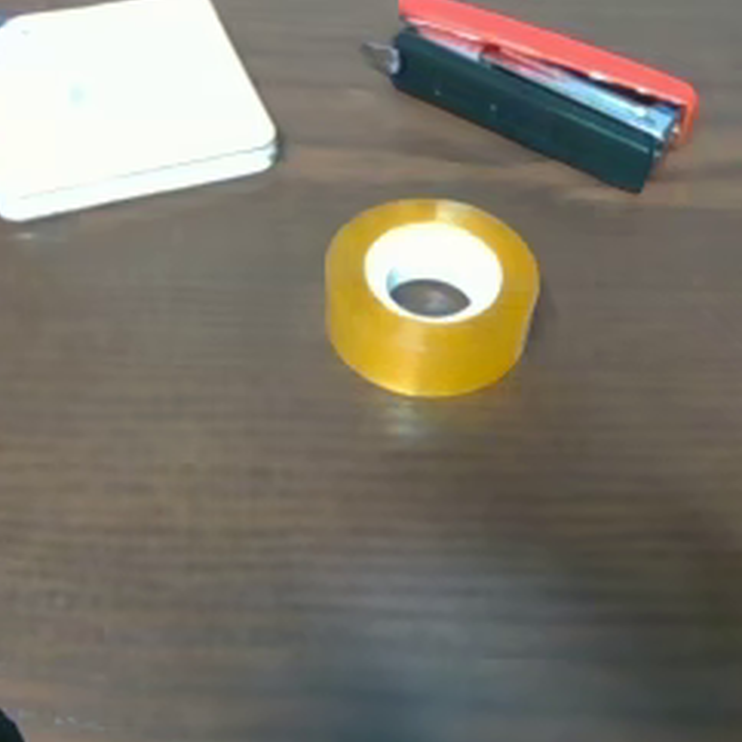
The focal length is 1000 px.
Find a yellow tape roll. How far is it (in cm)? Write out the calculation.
Location: (430, 271)
Edges: (329, 297), (535, 297)
Apparent size = 535 - 329 = 206 px
Real size: about 5.2 cm
Depth = focal length * real size / apparent size = 1000 * 5.2 / 206 = 25.2 cm
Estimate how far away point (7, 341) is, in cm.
25.1
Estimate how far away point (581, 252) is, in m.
0.29
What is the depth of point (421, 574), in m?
0.23
